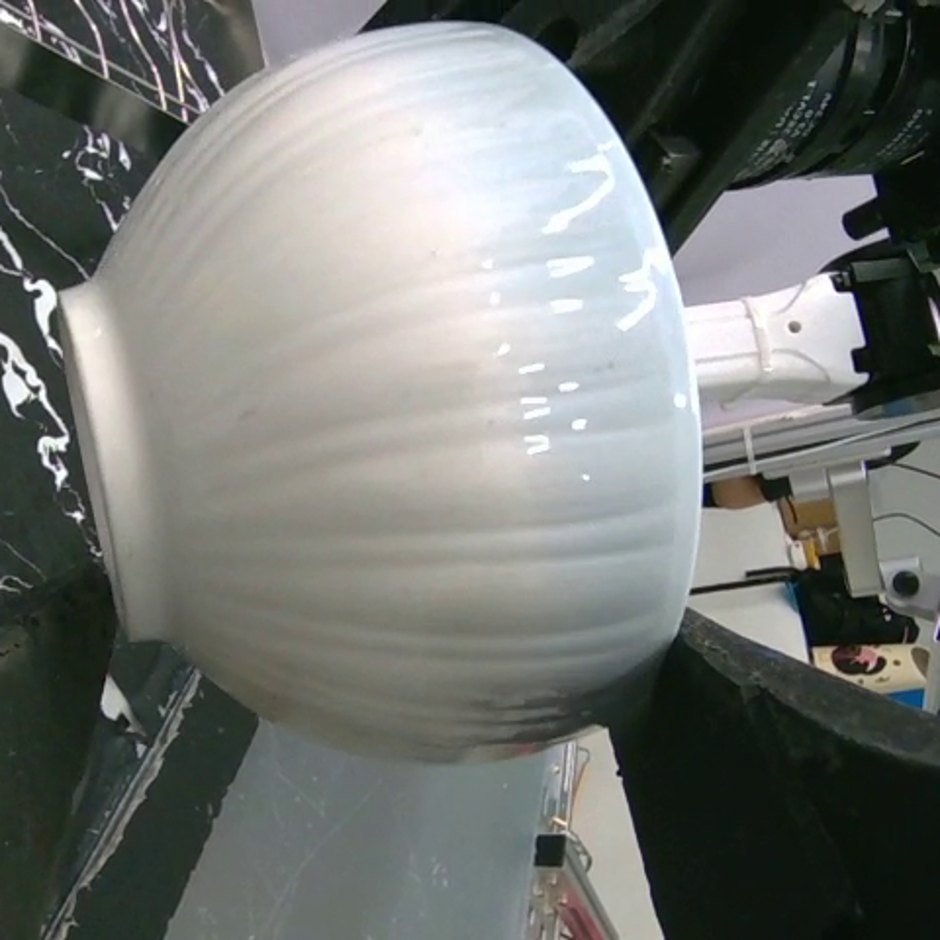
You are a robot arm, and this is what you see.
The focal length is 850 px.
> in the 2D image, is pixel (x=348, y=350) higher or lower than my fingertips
Pixel (x=348, y=350) is higher in the 2D image.
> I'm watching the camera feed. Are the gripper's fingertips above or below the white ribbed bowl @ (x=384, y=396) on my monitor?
In the shot, the gripper's fingertips are below the white ribbed bowl @ (x=384, y=396).
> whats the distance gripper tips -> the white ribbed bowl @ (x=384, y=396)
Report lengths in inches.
The gap is 2.5 in.
